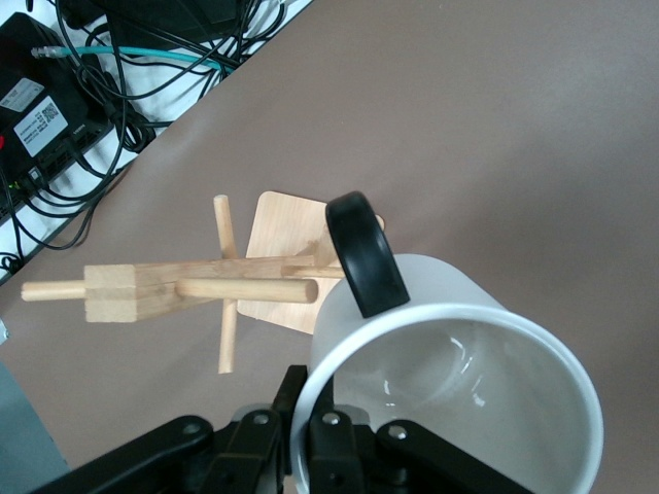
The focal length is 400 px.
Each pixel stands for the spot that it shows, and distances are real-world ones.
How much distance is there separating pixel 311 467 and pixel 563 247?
0.45 meters

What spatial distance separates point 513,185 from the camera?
0.46 metres

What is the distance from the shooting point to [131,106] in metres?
0.55

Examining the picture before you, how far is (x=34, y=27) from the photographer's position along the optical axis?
53.6 centimetres

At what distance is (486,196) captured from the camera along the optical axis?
18.26 inches

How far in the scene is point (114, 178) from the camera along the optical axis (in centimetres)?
56.0

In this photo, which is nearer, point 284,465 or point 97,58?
point 284,465

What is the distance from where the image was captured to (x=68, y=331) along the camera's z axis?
0.57 metres

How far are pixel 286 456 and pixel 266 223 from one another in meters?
0.40

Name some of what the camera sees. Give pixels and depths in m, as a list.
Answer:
- peg [242,290]: 0.179 m

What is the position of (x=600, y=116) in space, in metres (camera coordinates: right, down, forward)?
(0.298, -0.150, 0.440)

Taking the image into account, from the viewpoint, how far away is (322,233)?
0.49 metres

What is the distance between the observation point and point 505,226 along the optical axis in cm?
46.0

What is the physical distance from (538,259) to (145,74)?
0.57 m

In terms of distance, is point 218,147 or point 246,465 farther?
point 218,147

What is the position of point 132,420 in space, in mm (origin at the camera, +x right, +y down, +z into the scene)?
(-281, 237, 554)

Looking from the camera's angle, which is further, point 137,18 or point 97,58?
point 97,58

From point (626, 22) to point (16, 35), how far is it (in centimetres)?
75.2
